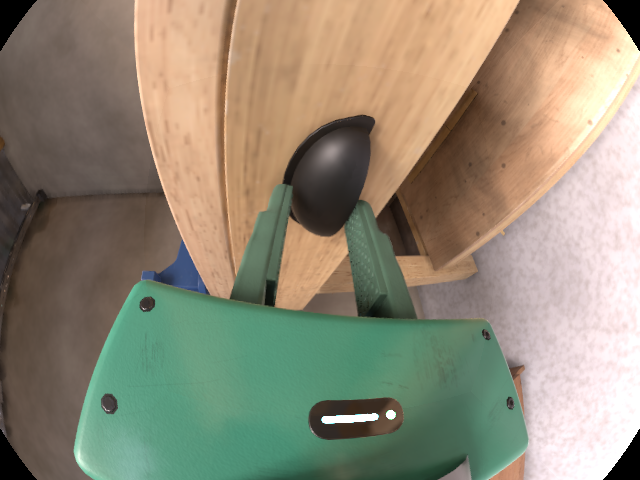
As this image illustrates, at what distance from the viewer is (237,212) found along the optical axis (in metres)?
0.154

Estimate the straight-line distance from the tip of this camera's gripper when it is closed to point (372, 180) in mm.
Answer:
38

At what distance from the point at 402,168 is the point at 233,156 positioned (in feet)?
0.347

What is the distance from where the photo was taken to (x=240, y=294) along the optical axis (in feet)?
0.203

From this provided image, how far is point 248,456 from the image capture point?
0.023 m

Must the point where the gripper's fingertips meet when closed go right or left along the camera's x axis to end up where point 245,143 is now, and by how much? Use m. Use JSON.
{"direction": "left", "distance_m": 0.039}

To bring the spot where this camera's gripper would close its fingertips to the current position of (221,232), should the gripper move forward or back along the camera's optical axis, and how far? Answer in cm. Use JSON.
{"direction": "forward", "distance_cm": 4.8}

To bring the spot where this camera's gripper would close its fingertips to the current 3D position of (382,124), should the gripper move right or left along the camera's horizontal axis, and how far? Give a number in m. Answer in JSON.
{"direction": "right", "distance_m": 0.034}

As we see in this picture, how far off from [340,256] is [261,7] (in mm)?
222

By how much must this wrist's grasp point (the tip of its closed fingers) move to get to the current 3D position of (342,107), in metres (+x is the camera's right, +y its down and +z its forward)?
(0.011, -0.037, -0.048)

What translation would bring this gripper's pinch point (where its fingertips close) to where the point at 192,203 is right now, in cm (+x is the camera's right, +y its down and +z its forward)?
(-9.9, -0.1, 0.9)

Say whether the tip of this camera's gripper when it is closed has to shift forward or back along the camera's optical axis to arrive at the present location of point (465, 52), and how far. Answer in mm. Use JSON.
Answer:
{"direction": "back", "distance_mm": 78}

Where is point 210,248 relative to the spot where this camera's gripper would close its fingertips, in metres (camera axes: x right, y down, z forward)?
(-0.113, 0.036, 0.069)

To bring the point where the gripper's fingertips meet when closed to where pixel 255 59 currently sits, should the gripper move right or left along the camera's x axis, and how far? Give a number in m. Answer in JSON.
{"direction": "left", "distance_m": 0.027}

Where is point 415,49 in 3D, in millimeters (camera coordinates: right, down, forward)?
(43, -86, 68)

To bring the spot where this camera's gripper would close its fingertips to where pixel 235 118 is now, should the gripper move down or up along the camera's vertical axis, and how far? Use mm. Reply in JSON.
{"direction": "up", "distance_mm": 31}

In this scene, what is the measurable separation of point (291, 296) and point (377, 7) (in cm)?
34.9

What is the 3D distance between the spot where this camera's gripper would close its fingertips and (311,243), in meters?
0.070

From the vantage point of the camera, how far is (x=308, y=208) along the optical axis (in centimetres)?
13.0

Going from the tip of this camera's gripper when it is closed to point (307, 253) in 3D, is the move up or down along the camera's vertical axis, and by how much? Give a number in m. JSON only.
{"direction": "down", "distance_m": 0.041}
